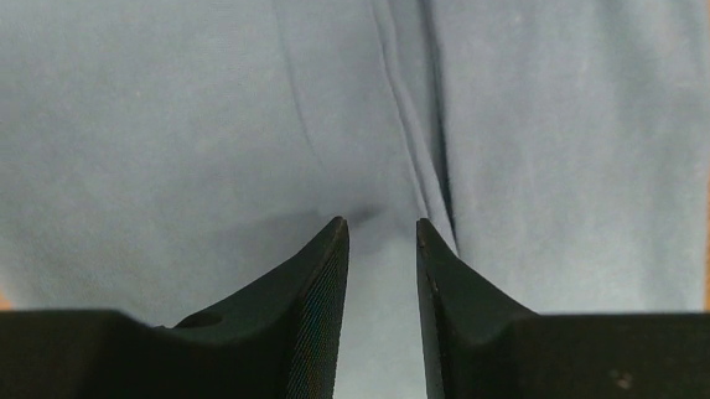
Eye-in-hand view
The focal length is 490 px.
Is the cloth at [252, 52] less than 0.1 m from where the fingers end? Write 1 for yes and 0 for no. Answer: 1
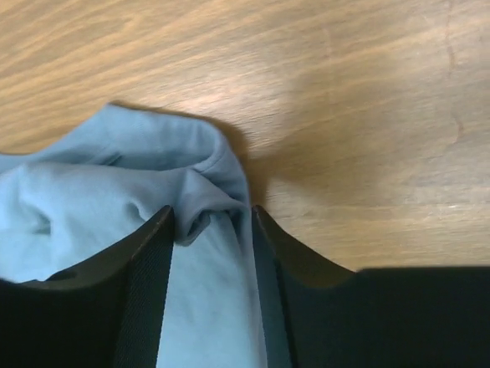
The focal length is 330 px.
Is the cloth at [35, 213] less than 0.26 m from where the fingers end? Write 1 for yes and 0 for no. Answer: 1
